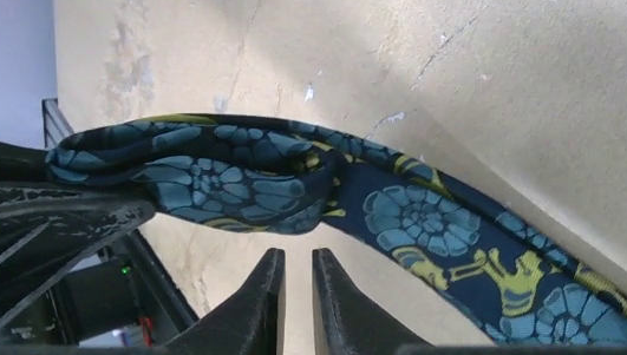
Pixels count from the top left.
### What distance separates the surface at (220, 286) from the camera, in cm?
36.2 cm.

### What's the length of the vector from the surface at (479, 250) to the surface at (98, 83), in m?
0.411 m.

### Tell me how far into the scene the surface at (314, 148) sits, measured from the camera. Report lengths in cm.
18.0 cm.

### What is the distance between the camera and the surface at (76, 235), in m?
0.169 m.

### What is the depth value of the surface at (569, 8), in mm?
151 mm.

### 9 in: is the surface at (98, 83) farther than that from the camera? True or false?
True.

